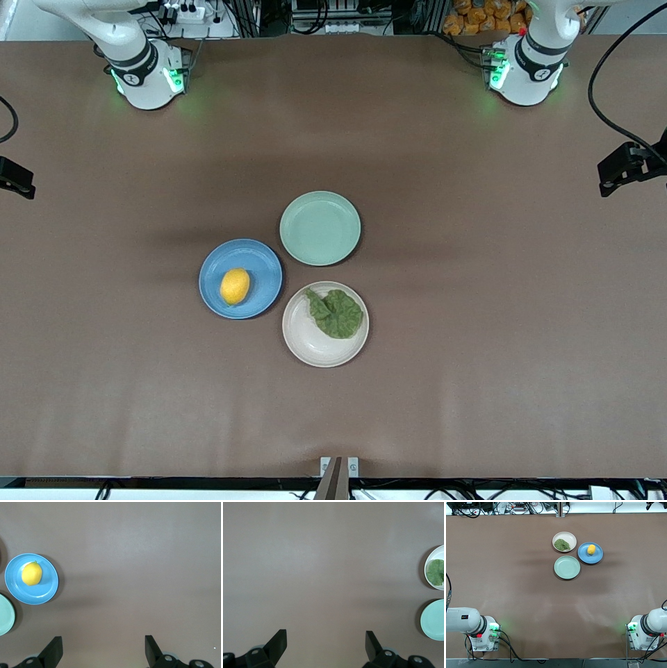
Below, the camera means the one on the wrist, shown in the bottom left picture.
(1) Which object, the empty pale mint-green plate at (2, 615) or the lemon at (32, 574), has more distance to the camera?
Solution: the empty pale mint-green plate
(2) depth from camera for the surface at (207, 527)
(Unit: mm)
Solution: 539 millimetres
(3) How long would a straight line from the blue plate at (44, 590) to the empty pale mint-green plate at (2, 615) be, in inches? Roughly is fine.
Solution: 8 inches
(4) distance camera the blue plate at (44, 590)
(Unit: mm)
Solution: 562 millimetres
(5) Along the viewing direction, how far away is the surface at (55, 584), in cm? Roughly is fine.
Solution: 55 centimetres
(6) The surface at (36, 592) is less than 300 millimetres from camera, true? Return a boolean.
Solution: false
